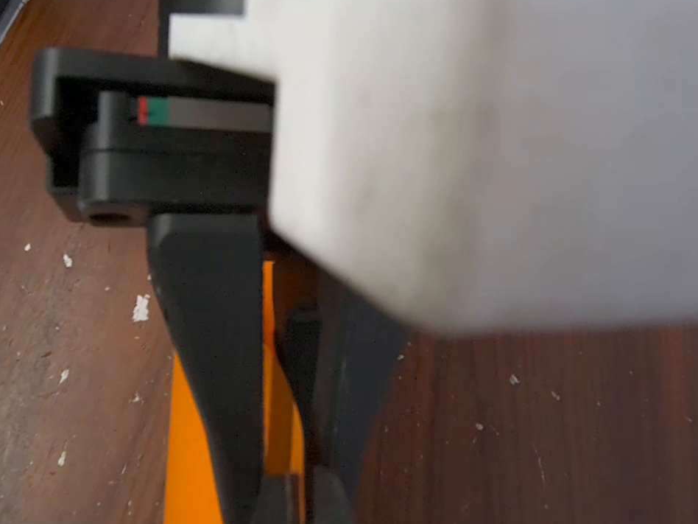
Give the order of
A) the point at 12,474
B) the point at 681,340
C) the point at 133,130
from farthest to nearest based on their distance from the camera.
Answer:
the point at 681,340, the point at 12,474, the point at 133,130

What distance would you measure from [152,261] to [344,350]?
4.3 cm

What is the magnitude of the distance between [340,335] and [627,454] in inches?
10.34

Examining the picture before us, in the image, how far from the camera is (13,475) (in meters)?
0.222

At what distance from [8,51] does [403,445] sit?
347 mm

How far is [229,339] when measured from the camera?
3.80 inches

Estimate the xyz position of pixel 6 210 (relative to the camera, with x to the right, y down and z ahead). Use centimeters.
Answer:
(-20.2, -2.8, 26.6)

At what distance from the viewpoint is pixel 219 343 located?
0.315 feet

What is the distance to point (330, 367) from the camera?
0.358 ft

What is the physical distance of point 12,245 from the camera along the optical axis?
259 mm

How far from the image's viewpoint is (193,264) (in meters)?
0.091

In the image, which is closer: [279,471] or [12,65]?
[279,471]

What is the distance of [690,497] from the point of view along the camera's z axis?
0.304m

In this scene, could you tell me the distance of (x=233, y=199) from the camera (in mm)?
93

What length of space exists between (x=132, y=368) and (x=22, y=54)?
22.4 cm

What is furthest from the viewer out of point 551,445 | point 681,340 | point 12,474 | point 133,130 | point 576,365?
point 681,340

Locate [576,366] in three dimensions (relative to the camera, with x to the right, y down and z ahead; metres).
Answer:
(0.130, 0.055, 0.319)

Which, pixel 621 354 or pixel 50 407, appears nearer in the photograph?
pixel 50 407

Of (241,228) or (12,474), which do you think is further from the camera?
(12,474)

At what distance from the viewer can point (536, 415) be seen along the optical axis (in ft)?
0.985

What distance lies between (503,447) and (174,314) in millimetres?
241

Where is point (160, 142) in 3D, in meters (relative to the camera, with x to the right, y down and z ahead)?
(-0.036, -0.021, 0.089)

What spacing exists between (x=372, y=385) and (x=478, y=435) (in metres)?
0.196
